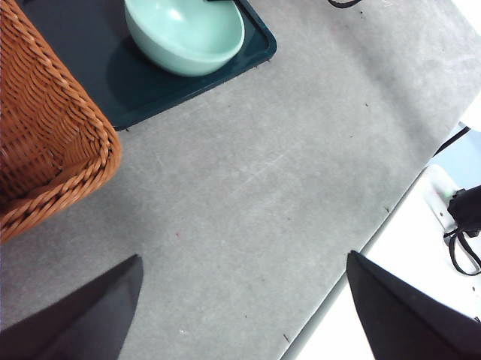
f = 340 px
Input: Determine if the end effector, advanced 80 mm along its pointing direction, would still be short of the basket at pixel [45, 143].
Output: yes
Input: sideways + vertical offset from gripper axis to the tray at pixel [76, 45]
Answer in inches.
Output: Move the gripper 6.5 in to the left and 3.1 in up.
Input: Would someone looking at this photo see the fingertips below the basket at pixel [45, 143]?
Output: Yes.
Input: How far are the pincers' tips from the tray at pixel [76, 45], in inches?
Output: Distance is 12.1 in.
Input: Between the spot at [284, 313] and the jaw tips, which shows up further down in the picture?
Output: In the picture, the spot at [284, 313] appears further down.
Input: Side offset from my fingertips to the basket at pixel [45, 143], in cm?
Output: That's 16.4 cm to the left.
